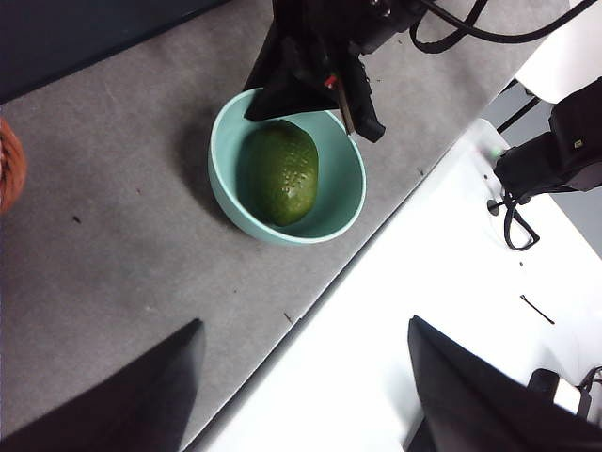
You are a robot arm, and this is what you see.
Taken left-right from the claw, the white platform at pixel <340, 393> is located 2 cm to the right.
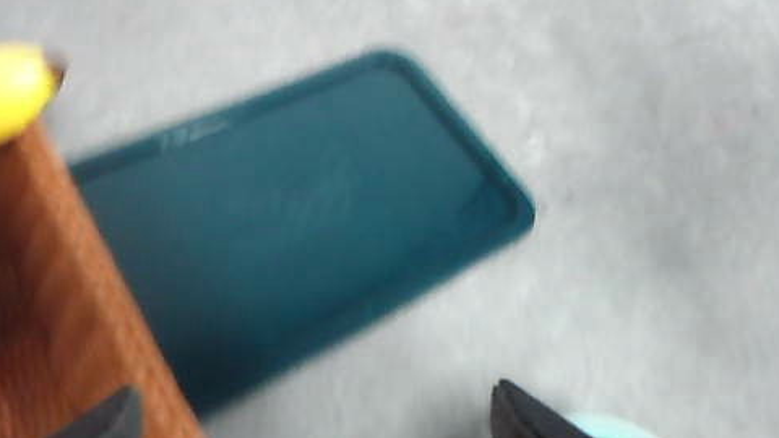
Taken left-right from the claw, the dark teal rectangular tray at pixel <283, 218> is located 2 cm to the left.
